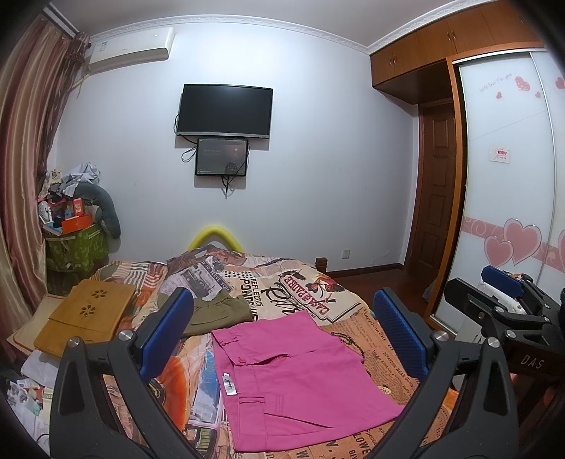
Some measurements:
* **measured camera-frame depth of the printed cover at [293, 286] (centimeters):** 85
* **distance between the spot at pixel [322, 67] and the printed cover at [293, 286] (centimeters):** 194
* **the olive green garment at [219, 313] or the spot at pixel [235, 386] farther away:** olive green garment at [219, 313]
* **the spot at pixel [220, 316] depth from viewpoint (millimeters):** 595
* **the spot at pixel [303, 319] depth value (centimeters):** 64
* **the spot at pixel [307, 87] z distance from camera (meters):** 1.64
